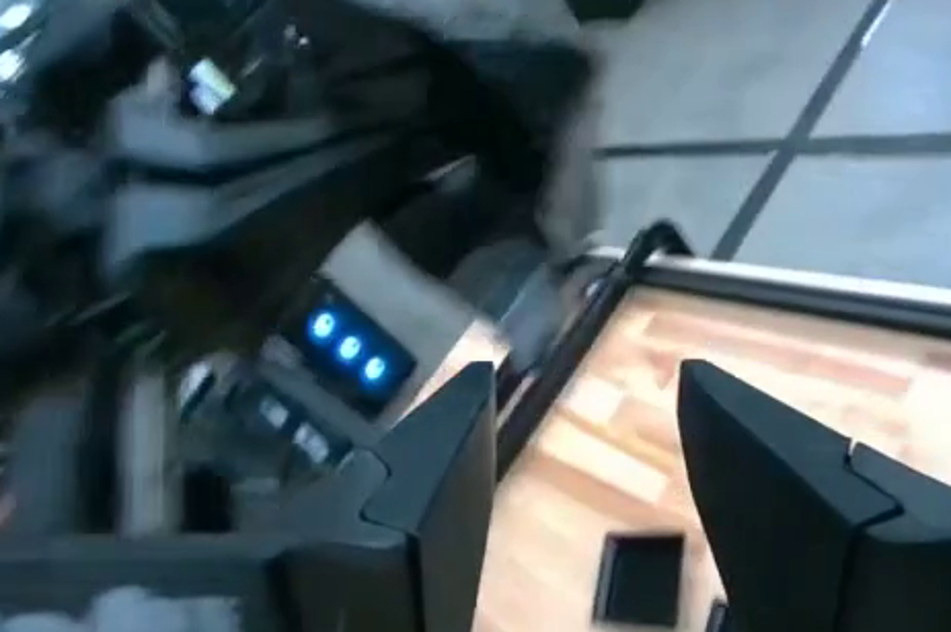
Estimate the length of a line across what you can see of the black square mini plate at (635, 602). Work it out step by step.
Real size: about 5.4 cm
Opposite edges: (600, 574), (678, 580)
Apparent size = sqrt((678 - 600)^2 + (580 - 574)^2) = 78 px
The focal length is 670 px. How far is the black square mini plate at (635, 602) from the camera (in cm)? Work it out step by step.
Depth = focal length * real size / apparent size = 670 * 5.4 / 78 = 46.4 cm
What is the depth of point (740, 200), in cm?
203.1
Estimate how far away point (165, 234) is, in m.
0.17
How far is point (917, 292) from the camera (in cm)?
47.3
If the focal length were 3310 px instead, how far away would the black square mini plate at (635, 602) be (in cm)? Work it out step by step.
Depth = focal length * real size / apparent size = 3310 * 5.4 / 78 = 229.2 cm
